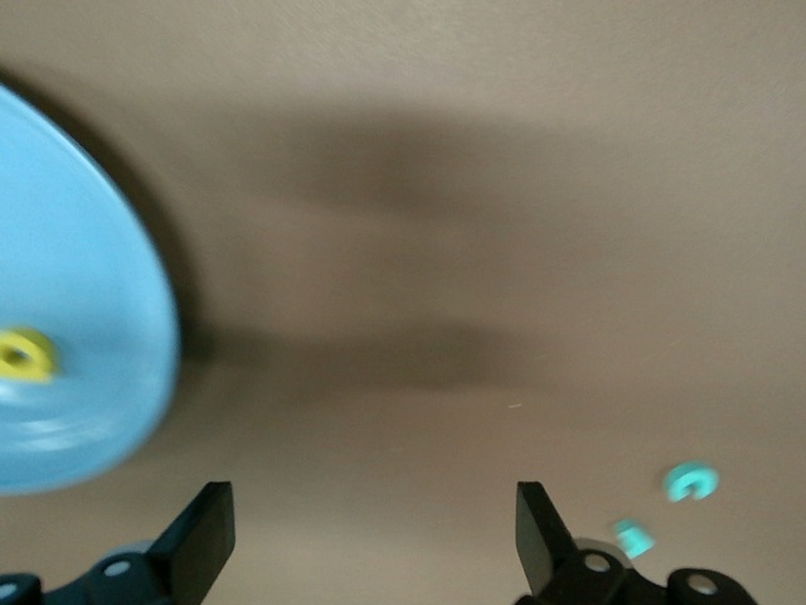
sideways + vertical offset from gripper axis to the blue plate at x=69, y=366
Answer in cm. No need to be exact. Left by 15 centimeters and up by 3 centimeters
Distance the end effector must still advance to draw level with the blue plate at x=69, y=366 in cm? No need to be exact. 7 centimeters
